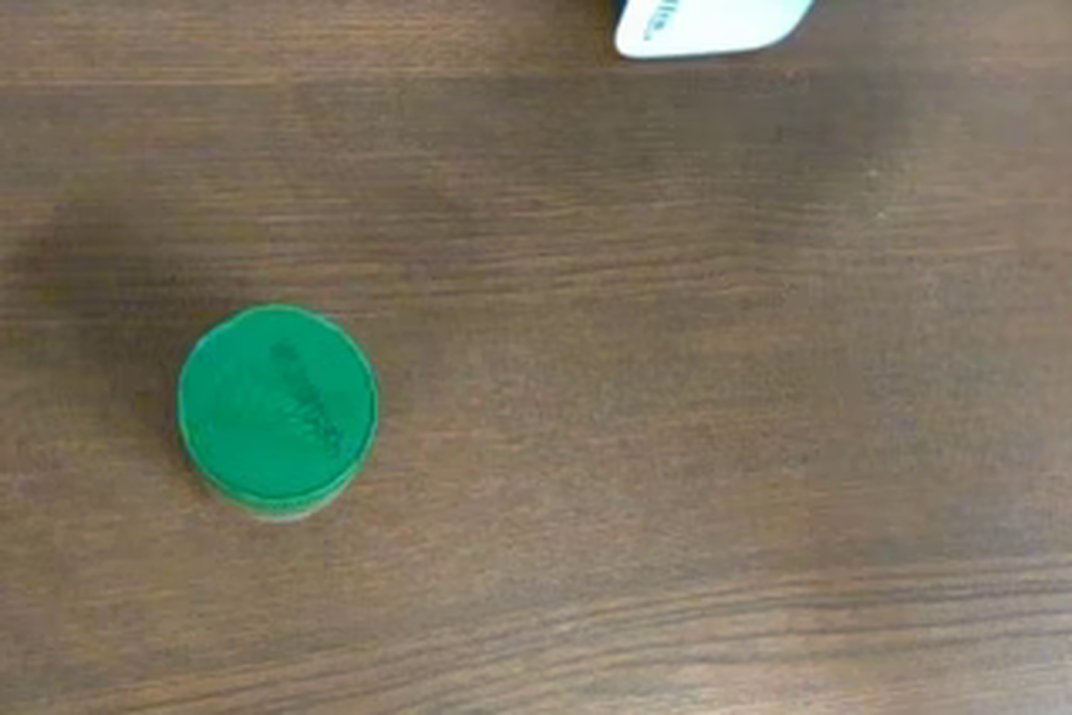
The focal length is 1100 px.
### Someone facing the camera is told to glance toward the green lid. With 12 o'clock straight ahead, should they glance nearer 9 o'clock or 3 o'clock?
3 o'clock.

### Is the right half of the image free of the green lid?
Yes.

